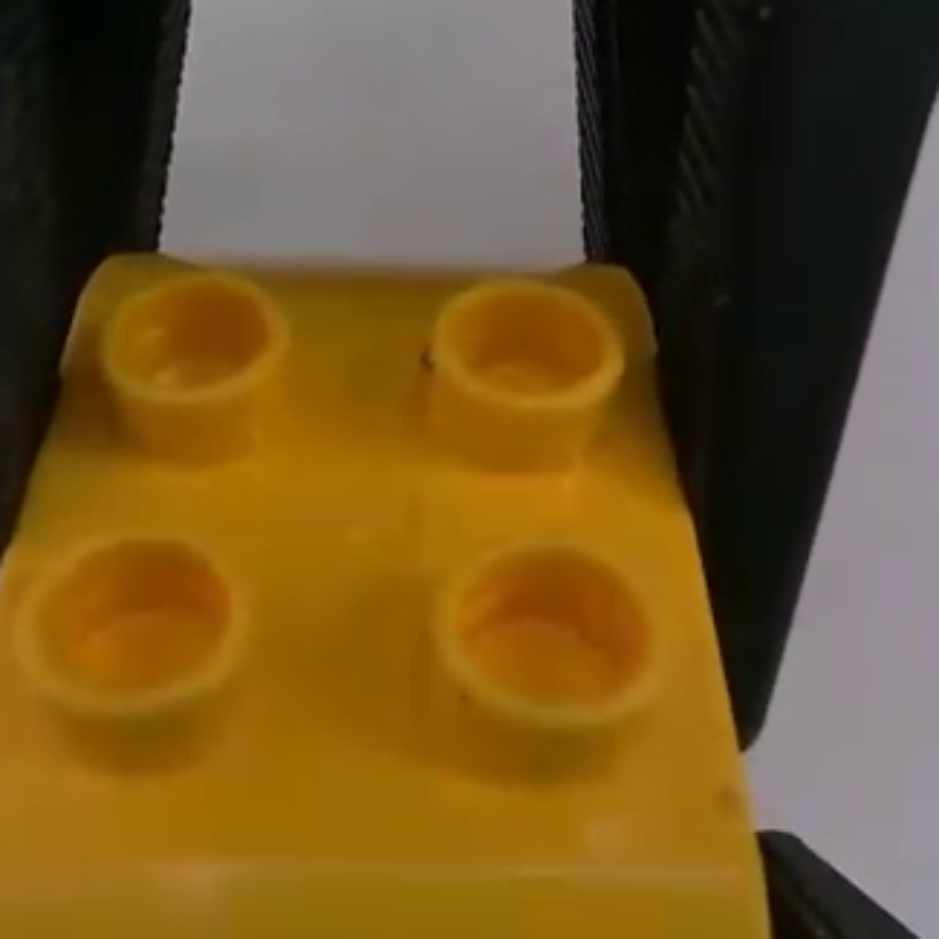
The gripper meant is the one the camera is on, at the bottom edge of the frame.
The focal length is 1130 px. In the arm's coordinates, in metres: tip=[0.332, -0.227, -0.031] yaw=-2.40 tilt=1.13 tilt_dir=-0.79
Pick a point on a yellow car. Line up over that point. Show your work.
Yellow car: pixel (351, 755)
Where the gripper would land: (380, 911)
Offset right in the image ≈ 0.003 m
Offset up in the image ≈ -0.012 m (measured in the arm's xy plane; from this camera angle, the point appears above the landing spot)
Image right, in the arm's axes = (cos(yaw), sin(yaw)) = (cos(-2.40), sin(-2.40)) = (-0.737, -0.675)
Image up, in the arm's axes = (-sin(yaw), cos(yaw)) = (0.675, -0.737)
Move = offset right × image right + offset up × image up = 0.003 × (-0.737, -0.675) + (-0.012) × (0.675, -0.737) = (-0.010, 0.007) m
Target = tip + move = (0.332, -0.227) + (-0.010, 0.007) = (0.322, -0.220) m
Distance to move = √((-0.010)² + 0.007²) = 0.012 m
Lined up before the move (within 0.02 m)? 0.012 < 0.02, so yes
